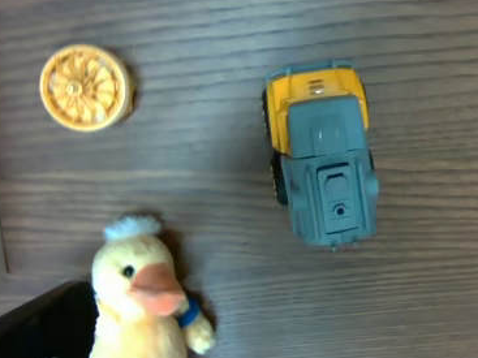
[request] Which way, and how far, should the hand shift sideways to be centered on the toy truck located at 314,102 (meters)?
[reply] right by 0.012
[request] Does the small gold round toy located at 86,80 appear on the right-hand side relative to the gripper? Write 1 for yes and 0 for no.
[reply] 0
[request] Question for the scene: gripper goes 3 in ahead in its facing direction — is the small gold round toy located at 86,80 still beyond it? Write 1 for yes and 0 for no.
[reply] 1
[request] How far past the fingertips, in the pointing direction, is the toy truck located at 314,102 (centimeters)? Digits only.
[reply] 13.9
